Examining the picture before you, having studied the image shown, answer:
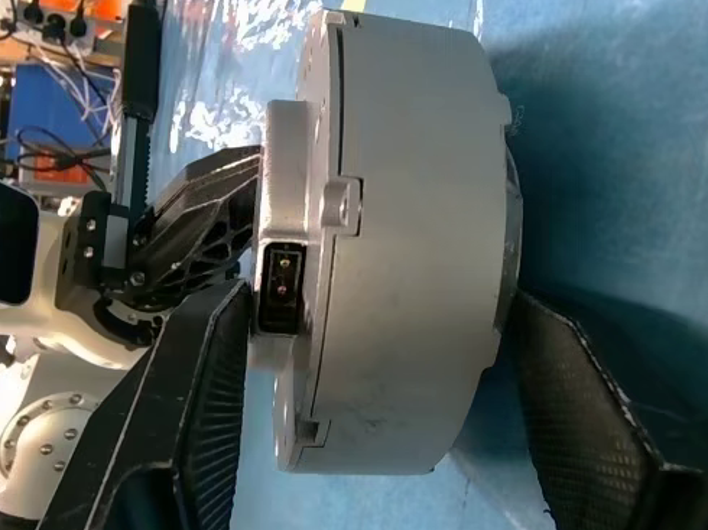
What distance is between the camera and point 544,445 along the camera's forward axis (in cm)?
8.7

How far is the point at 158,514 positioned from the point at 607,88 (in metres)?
0.09

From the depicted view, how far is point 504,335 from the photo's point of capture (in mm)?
100

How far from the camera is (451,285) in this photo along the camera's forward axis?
0.08 metres

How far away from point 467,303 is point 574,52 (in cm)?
5.0

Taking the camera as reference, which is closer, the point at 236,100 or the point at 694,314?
the point at 694,314

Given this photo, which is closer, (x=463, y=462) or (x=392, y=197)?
(x=392, y=197)

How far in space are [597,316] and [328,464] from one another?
0.05m

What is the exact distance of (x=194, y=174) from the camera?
0.15 meters

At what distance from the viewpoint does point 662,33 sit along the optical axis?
8.6 cm

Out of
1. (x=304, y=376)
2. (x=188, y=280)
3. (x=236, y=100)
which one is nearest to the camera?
(x=304, y=376)

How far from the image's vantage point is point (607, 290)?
0.09m

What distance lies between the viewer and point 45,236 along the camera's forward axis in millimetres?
184

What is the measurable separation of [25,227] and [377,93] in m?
0.14

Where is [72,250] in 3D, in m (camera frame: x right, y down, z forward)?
(-0.088, -0.004, 0.172)

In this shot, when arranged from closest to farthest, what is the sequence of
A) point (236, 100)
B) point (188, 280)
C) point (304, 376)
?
point (304, 376) → point (188, 280) → point (236, 100)

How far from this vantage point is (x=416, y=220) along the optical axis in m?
0.08

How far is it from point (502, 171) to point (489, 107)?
0.037 ft

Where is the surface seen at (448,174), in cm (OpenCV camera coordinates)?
(1.4, -1.3, 8.3)

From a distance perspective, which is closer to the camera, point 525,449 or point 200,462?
point 200,462

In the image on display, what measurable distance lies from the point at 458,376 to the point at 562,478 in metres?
0.02

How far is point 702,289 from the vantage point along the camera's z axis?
8.0 centimetres

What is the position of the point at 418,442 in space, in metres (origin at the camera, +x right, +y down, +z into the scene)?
(0.010, 0.029, 0.095)
